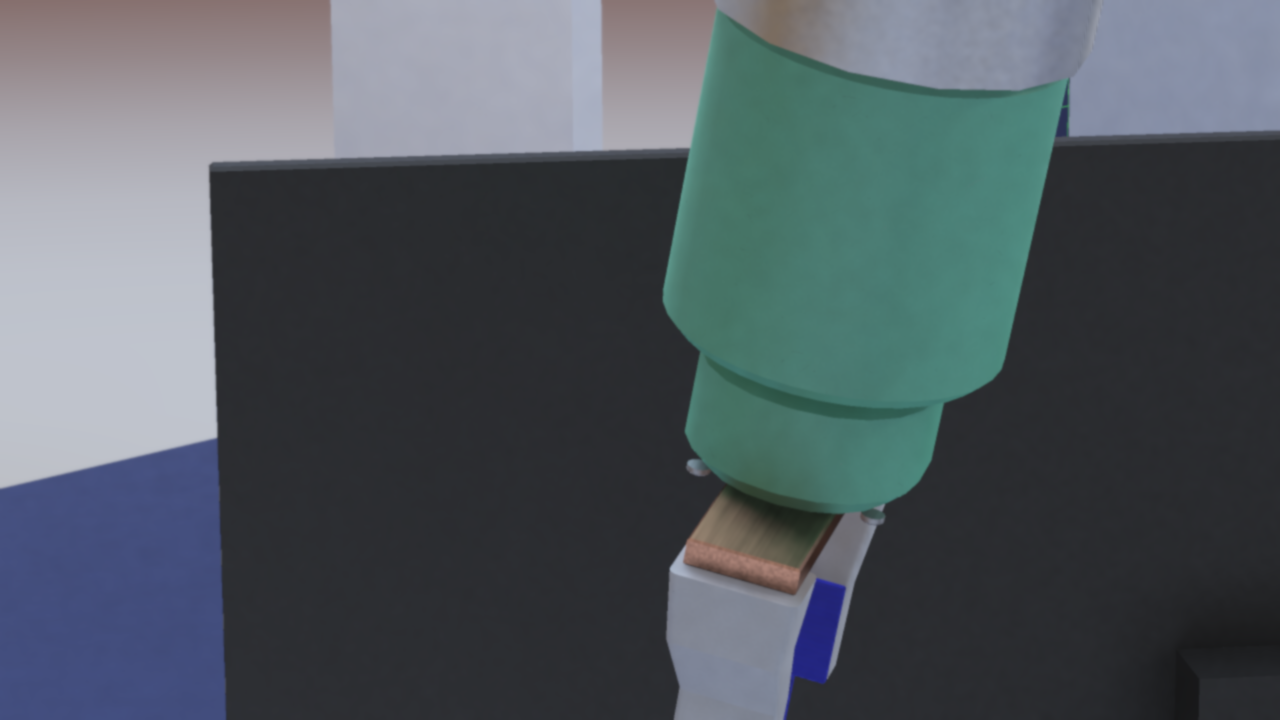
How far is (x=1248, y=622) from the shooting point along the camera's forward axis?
1122 mm

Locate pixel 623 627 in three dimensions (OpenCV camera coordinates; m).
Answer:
(-0.004, 0.067, 1.103)

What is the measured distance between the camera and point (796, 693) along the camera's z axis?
1113mm

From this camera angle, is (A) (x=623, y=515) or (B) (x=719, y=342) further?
(A) (x=623, y=515)

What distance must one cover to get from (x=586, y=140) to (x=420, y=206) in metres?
2.49

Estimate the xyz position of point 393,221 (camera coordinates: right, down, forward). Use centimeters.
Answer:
(-6.0, -3.3, 107.3)

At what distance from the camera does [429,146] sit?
12.060ft

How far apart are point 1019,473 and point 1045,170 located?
0.755 ft

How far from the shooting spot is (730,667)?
0.89 metres

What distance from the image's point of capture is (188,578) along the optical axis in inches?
213.65

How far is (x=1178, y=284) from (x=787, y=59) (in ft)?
0.87

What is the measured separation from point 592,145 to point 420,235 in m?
2.50

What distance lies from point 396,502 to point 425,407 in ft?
0.08

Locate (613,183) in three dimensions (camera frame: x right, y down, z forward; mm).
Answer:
(-6, -43, 1077)

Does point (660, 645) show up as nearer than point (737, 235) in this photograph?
No

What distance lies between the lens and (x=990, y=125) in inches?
33.88

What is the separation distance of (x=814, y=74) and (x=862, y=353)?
5.8cm

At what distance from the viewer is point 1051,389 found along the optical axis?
1102 mm

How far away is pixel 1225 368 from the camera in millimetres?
1106

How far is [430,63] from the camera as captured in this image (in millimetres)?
3657
